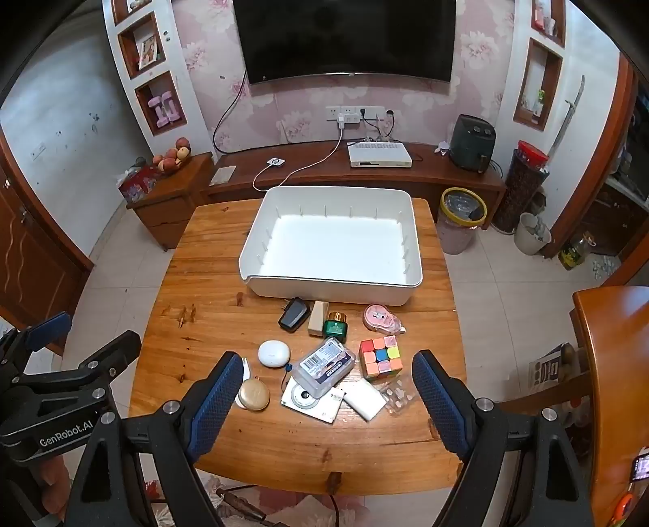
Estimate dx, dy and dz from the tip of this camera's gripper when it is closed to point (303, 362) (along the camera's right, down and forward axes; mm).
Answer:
(-37, 73, 220)

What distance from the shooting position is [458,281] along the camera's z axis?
3.918ft

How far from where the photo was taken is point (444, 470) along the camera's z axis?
28.3 centimetres

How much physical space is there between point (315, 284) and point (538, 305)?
1.422 meters

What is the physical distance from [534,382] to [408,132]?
1515mm

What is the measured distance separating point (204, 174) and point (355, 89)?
0.956 metres

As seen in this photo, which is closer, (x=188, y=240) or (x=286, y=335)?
(x=286, y=335)

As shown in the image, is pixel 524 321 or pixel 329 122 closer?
pixel 524 321

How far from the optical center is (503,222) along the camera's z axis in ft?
4.223

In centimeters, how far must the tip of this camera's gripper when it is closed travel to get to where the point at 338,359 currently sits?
24.2

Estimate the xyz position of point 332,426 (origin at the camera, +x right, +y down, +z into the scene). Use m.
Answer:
(0.007, 0.215, 0.342)

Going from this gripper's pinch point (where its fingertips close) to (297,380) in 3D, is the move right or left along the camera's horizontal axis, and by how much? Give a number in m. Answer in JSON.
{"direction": "left", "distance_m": 0.046}

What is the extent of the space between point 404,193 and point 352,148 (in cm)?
89.0

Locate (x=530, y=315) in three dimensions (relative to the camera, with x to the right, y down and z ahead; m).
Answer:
(1.122, 0.165, 1.050)

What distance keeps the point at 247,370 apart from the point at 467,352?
39.60 inches

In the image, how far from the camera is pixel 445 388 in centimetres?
8.8

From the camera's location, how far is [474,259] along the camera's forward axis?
4.131ft

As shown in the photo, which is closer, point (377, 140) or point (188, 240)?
point (188, 240)

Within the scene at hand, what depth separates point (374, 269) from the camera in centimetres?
48.6

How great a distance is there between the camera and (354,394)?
34.3cm

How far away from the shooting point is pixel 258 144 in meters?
1.341

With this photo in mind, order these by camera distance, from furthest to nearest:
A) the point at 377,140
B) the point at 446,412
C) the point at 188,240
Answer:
the point at 377,140 → the point at 188,240 → the point at 446,412

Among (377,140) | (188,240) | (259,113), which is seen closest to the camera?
(188,240)

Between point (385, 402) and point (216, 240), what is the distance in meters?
0.504

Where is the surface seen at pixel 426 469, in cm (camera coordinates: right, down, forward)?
(15.2, 28.4, 28.9)

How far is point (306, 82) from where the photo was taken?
994mm

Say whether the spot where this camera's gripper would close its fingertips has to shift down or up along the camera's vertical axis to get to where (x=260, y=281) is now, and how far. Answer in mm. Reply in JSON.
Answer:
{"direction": "up", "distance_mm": 44}
